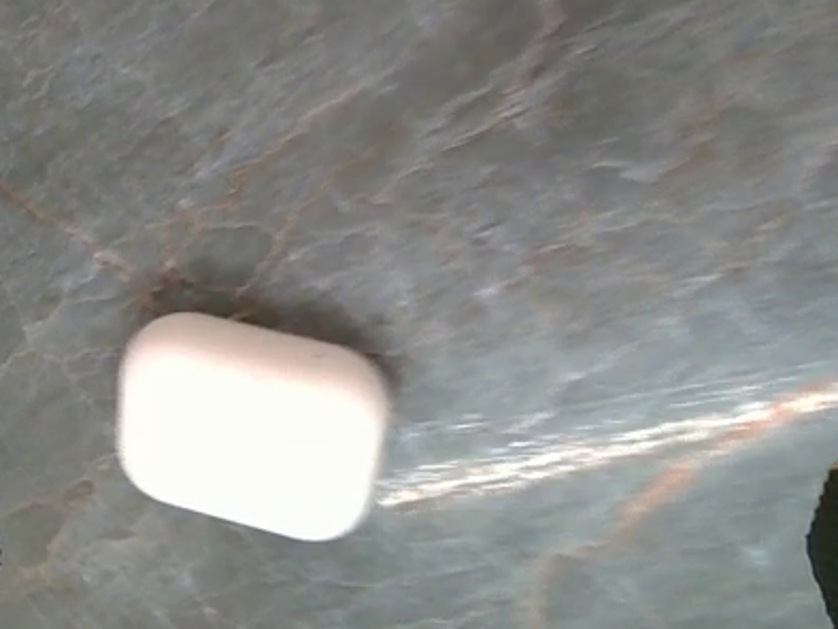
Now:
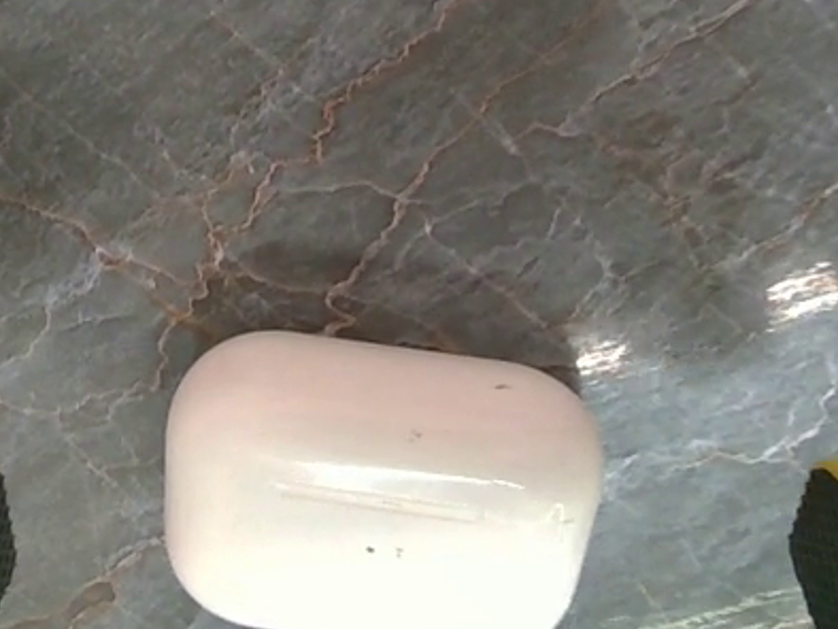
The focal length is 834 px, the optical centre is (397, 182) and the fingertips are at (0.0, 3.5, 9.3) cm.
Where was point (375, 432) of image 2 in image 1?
[243, 387]
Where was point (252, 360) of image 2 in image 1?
[175, 328]
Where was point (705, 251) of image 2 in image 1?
[468, 284]
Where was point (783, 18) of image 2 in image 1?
[510, 137]
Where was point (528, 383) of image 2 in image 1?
[340, 357]
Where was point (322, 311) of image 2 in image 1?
[230, 304]
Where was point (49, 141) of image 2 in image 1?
[72, 185]
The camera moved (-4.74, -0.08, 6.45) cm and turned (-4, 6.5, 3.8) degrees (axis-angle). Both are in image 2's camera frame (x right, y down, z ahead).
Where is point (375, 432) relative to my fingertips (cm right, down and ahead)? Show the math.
In image 1: (243, 387)
Lens distortion: small
Without the rotation = (243, 387) rotated by (4, -6.5, -3.8) degrees = (158, 344)
Disparity in x = 158 − 375 = -217 px
Pixels from centre = 158 − 397 = -239 px
Depth = (focal length × move right − pixels from centre × move ahead) / disparity = (834 × (-4.74) − (-239) × 6.45) / (-217) = (-3953.16 − (-1541.55)) / (-217) = -2411.61 / (-217) = 11.1 cm
Right of the camera = (x − centre x) × depth / focal length = (375 − 397) × 11.1 / 834 = -0.3 cm
Down from the camera = (y − centre y) × depth / focal length = (432 − 182) × 11.1 / 834 = 3.3 cm
From the fingertips = (right, down, depth) − fingertips = (-0.3, 3.3, 11.1) − (0.0, 3.5, 9.3) = (-0.3, -0.2, 1.8) cm
Between the fingers? no
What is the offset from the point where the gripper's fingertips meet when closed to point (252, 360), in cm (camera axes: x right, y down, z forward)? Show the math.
In image 1: (175, 328)
Lens distortion: small
Without the rotation = (175, 328) rotated by (4, -6.5, -3.8) degrees = (82, 291)
Disparity in x = 82 − 252 = -170 px
Pixels from centre = 82 − 397 = -315 px
Depth = (focal length × move right − pixels from centre × move ahead) / disparity = (834 × (-4.74) − (-315) × 6.45) / (-170) = (-3953.16 − (-2031.75)) / (-170) = -1921.41 / (-170) = 11.3 cm
Right of the camera = (x − centre x) × depth / focal length = (252 − 397) × 11.3 / 834 = -2.0 cm
Down from the camera = (y − centre y) × depth / focal length = (360 − 182) × 11.3 / 834 = 2.4 cm
From the fingertips = (right, down, depth) − fingertips = (-2.0, 2.4, 11.3) − (0.0, 3.5, 9.3) = (-2.0, -1.1, 2.0) cm
Between the fingers? no
